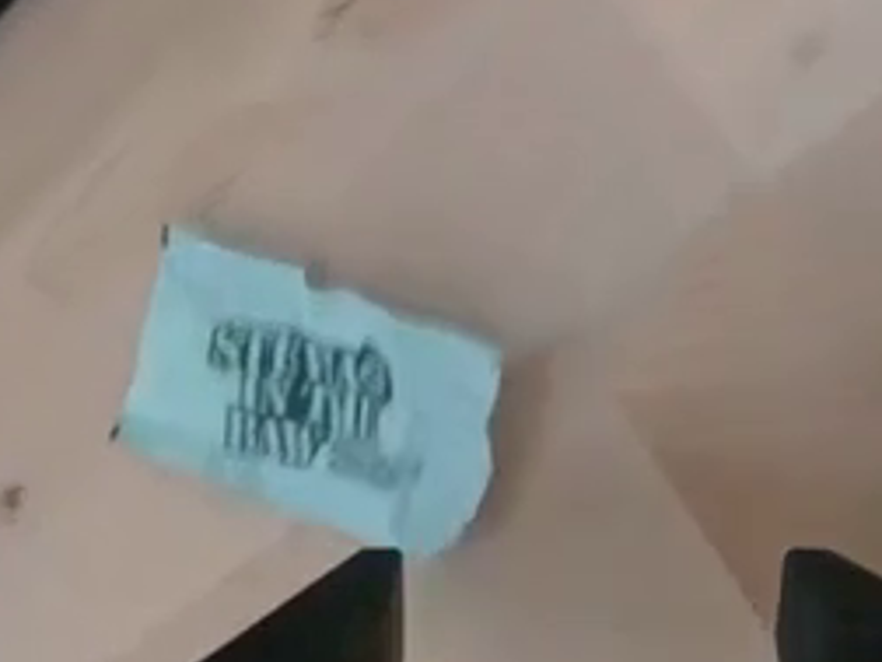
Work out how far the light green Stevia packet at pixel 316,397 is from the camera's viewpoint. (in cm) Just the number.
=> 15.3
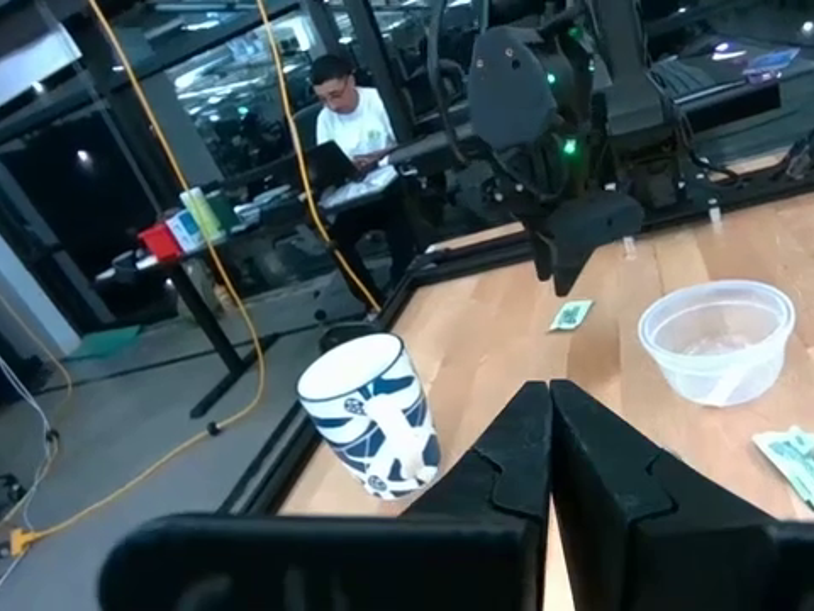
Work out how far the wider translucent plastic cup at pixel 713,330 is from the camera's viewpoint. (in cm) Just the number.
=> 43.8
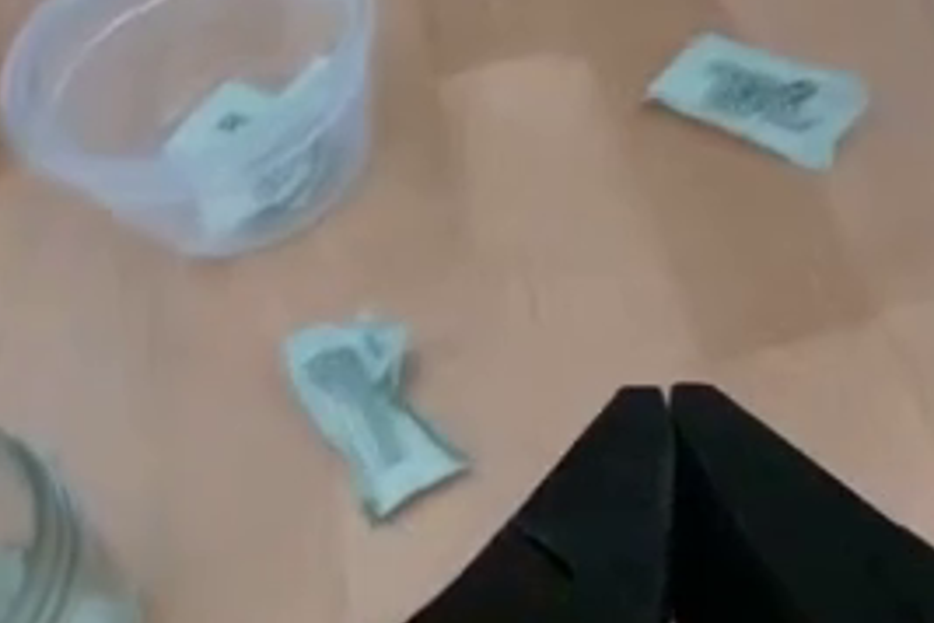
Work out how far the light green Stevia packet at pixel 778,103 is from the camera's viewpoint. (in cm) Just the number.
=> 32.9
